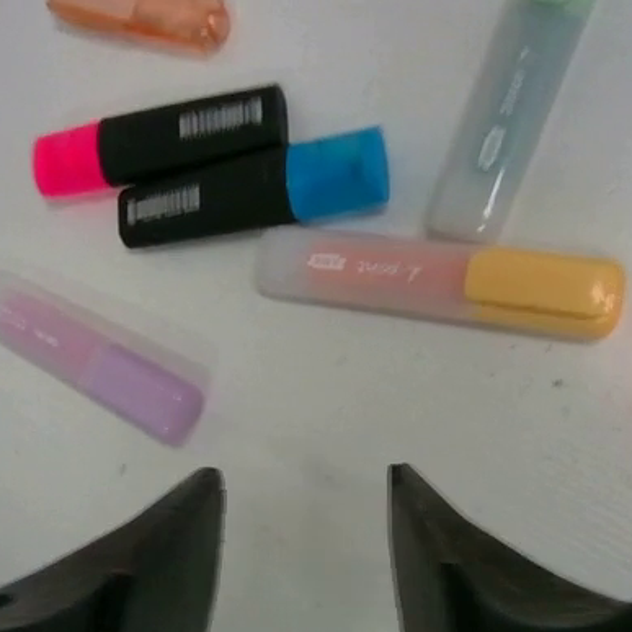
(1) Explaining to a person looking back at the camera: is the blue-capped highlighter seen at (337,175) on their left or right relative to the pink-capped highlighter seen at (108,363)?
(a) left
(b) right
Solution: a
(2) In normalised coordinates running from -1 at the left edge to +1 at the right edge, is the pink-capped highlighter seen at (108,363)'s horizontal coordinate negative or positive?
(a) negative
(b) positive
Solution: a
